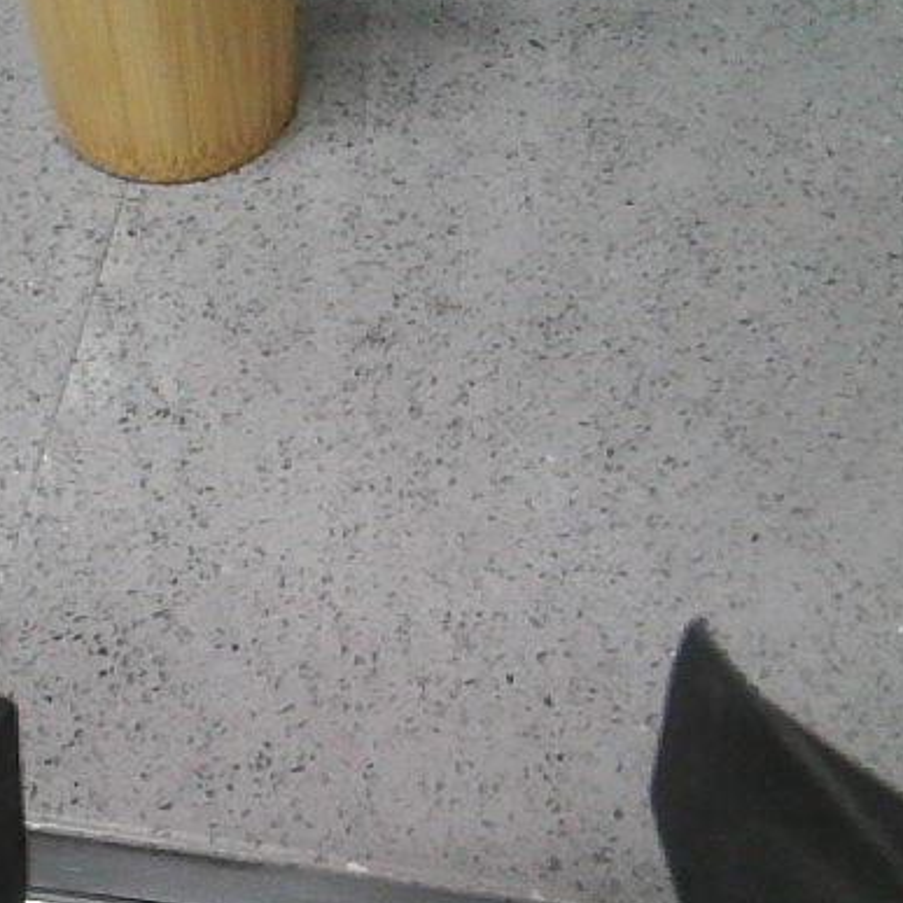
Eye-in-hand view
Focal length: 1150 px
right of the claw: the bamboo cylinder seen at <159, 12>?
nope
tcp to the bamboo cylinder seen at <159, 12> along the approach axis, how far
228 millimeters
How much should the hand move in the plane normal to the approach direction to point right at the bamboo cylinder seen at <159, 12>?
left 44 millimeters / up 71 millimeters
